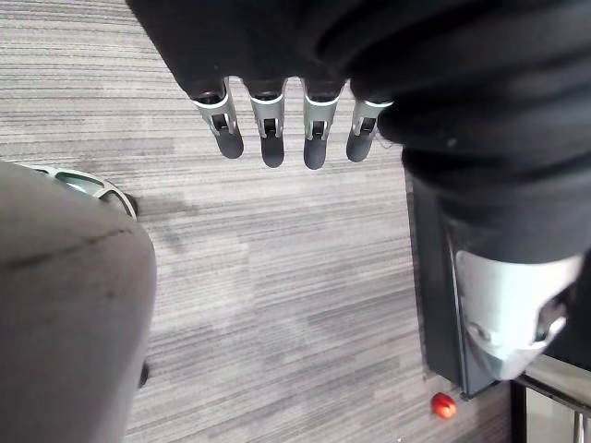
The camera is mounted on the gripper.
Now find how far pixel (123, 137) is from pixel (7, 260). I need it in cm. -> 54.3 centimetres
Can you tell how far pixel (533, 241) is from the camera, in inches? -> 2.6 inches
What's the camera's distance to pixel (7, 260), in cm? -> 9.4 centimetres
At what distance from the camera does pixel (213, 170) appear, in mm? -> 602 millimetres
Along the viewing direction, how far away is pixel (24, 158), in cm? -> 48.8 centimetres
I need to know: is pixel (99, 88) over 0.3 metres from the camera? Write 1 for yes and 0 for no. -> 1
